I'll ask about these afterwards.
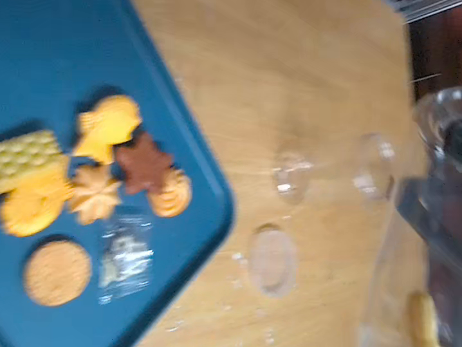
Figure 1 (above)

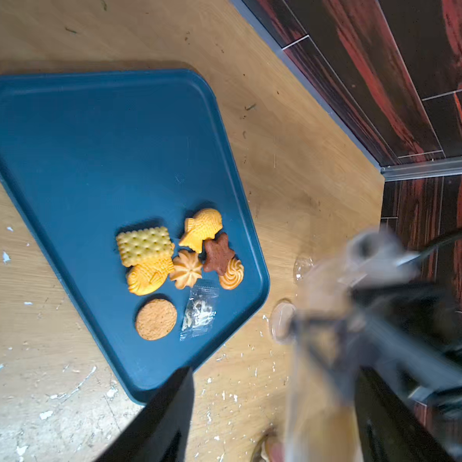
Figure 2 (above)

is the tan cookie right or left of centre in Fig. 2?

left

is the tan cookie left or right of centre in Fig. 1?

left

